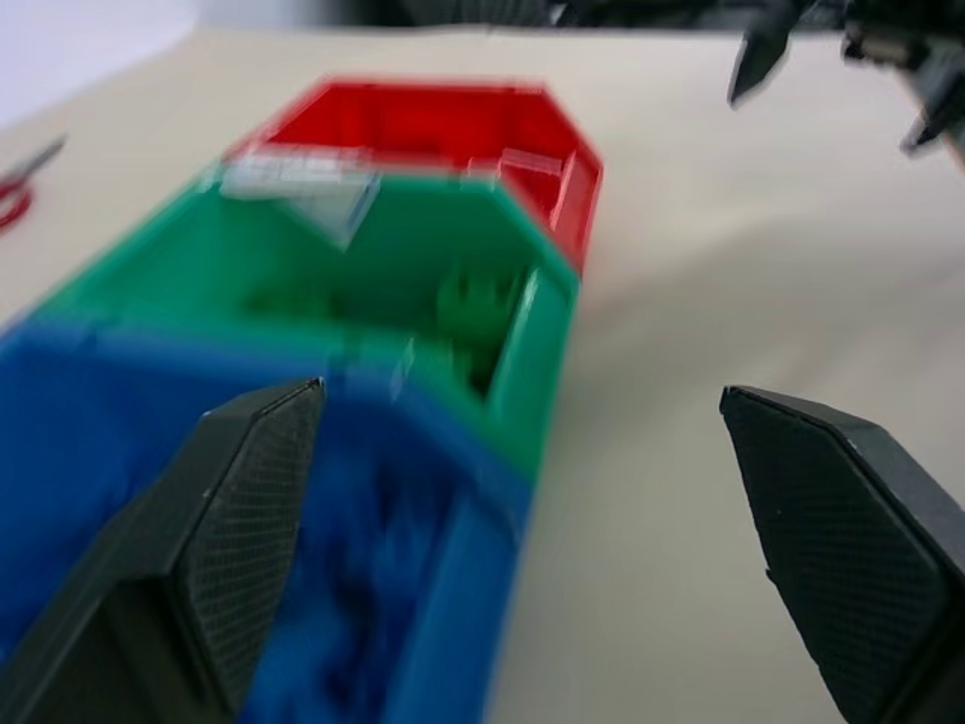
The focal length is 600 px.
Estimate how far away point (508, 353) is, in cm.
21.4
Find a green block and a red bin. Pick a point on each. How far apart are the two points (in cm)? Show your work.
Green block: pixel (450, 293), depth ≈ 25.7 cm
Red bin: pixel (507, 131), depth ≈ 36.2 cm
Offset across the image ≈ 11.5 cm
Depth offset = 36.2 - 25.7 = 10.5 cm
Distance = √(offset across the image² + depth offset²) = √(11.5² + 10.5²) = 15.6 cm
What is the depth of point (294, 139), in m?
0.340
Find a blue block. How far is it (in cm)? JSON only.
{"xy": [413, 519], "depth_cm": 18.6}
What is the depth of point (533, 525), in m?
0.212
